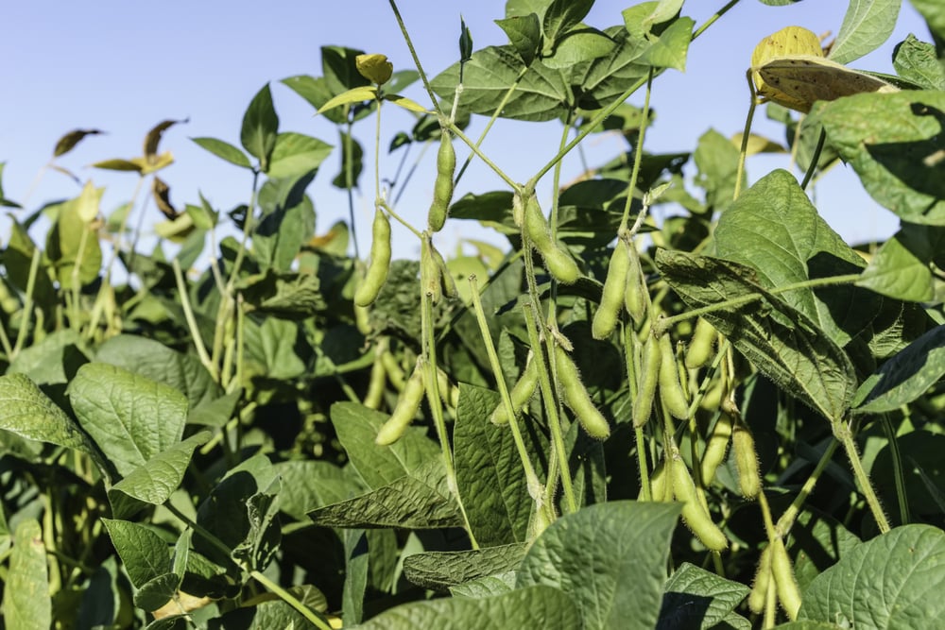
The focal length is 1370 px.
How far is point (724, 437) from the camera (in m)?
0.681
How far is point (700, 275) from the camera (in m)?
0.620
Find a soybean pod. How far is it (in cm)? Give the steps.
Pixel: (376, 261)
Edges: (367, 305), (383, 211)
Apparent size = √((383 - 367)² + (305 - 211)²) = 95 px
Real size ≈ 4.8 cm
Distance from the camera = focal length × real size / apparent size = 1370 × 4.8 / 95 = 69.2 cm
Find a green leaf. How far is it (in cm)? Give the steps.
Pixel: (765, 331)
Edges: (660, 249), (850, 399)
Apparent size = √((850 - 660)² + (399 - 249)²) = 242 px
Real size ≈ 11.2 cm
Distance from the camera = focal length × real size / apparent size = 1370 × 11.2 / 242 = 63.4 cm
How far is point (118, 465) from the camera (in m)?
0.774
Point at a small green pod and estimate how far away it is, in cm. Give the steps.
Pixel: (611, 292)
Edges: (600, 338), (625, 241)
Apparent size = √((625 - 600)² + (338 - 241)²) = 100 px
Real size ≈ 4.5 cm
Distance from the camera = focal length × real size / apparent size = 1370 × 4.5 / 100 = 61.6 cm
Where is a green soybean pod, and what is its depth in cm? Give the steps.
Pixel: (442, 182)
Edges: (436, 230), (449, 132)
Apparent size = √((449 - 436)² + (230 - 132)²) = 99 px
Real size ≈ 4.7 cm
Distance from the camera = focal length × real size / apparent size = 1370 × 4.7 / 99 = 65.0 cm
